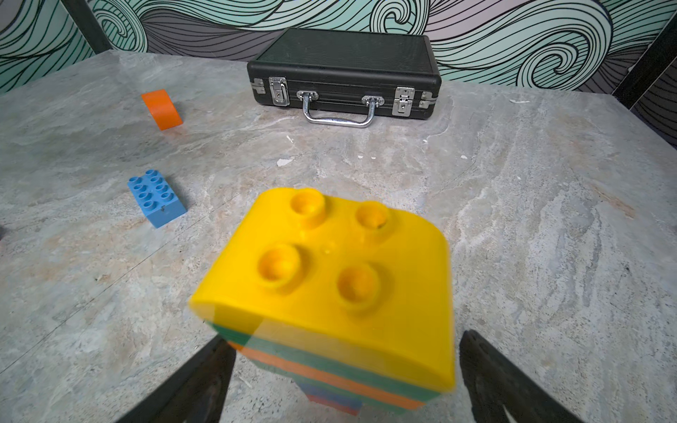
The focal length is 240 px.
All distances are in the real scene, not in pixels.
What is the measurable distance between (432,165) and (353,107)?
158 millimetres

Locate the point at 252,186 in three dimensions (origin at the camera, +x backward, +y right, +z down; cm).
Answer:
(-28.7, -11.1, -2.5)

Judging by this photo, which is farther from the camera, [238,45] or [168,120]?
[238,45]

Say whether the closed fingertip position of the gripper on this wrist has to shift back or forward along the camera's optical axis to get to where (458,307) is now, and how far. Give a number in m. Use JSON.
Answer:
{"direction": "forward", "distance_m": 0.104}

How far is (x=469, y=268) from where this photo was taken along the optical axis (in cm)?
22.2

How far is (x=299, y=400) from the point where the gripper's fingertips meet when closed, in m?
0.097

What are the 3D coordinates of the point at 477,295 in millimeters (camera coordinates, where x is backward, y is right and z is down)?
(-206, 115, 70)

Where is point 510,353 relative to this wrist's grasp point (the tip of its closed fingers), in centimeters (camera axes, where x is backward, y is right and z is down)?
(-8.3, 12.3, 5.0)

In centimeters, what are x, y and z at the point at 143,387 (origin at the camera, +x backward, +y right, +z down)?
(-16.1, -13.6, 11.3)

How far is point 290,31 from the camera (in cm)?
47.6

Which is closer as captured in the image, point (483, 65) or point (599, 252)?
point (599, 252)

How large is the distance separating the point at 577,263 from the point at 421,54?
13.96 inches

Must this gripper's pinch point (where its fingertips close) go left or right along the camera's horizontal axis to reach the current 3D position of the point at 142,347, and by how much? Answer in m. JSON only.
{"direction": "left", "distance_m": 0.150}

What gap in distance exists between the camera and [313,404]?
157 mm

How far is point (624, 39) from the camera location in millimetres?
452

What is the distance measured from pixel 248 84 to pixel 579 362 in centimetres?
57.5

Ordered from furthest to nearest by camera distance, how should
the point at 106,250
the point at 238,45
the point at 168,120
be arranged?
1. the point at 238,45
2. the point at 168,120
3. the point at 106,250

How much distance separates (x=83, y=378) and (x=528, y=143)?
0.534 metres

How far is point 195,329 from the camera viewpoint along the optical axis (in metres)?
0.184

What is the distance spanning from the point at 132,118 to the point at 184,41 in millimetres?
309

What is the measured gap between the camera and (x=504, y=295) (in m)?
0.206

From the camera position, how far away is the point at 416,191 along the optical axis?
28.6cm

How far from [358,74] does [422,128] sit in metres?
0.125

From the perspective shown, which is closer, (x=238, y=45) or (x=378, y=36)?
(x=378, y=36)

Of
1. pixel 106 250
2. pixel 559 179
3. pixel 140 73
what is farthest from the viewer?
pixel 140 73

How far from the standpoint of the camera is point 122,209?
26.0 centimetres

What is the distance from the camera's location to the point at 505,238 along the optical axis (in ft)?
0.803
